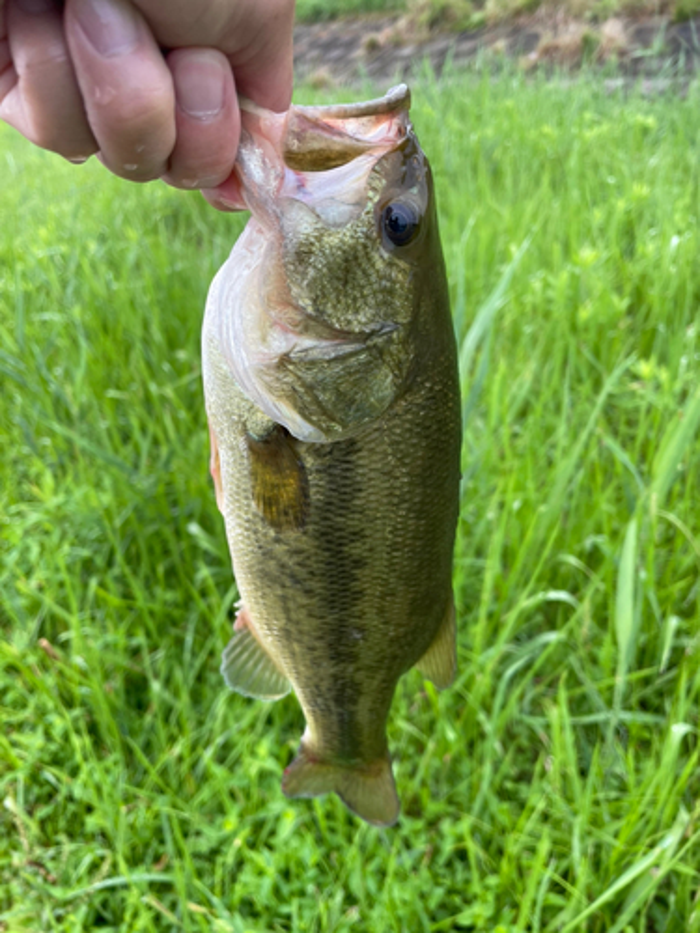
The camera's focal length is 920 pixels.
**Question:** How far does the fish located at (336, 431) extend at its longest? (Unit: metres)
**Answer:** around 0.215 meters

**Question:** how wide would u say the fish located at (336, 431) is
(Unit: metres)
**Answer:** around 0.075 meters

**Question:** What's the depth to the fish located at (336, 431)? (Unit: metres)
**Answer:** around 0.277 meters

